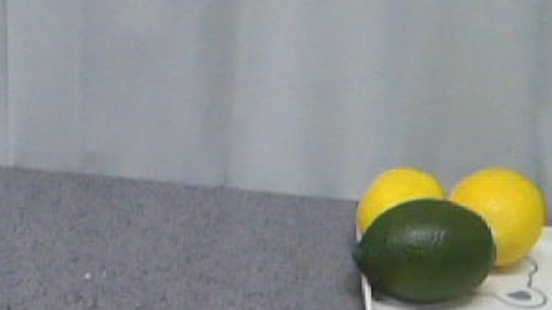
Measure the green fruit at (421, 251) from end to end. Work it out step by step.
Physical size: about 8.6 cm
Edges: (353, 251), (493, 251)
Size in pixels = 493 - 353 = 140 px
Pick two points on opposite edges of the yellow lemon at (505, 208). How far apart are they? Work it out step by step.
Physical size: about 6.6 cm
Edges: (480, 170), (531, 247)
Size in pixels = sqrt((531 - 480)^2 + (247 - 170)^2) = 92 px
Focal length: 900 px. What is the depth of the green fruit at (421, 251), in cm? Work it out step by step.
Depth = focal length * physical size / size in pixels = 900 * 8.6 / 140 = 55.3 cm
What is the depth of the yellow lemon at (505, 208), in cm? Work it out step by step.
Depth = focal length * physical size / size in pixels = 900 * 6.6 / 92 = 64.6 cm
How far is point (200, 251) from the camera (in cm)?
65.0
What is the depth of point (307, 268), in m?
0.635
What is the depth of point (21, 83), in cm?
73.8
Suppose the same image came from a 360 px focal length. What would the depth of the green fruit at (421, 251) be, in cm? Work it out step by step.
Depth = focal length * physical size / size in pixels = 360 * 8.6 / 140 = 22.1 cm
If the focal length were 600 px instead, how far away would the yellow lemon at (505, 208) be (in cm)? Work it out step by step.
Depth = focal length * physical size / size in pixels = 600 * 6.6 / 92 = 43.0 cm
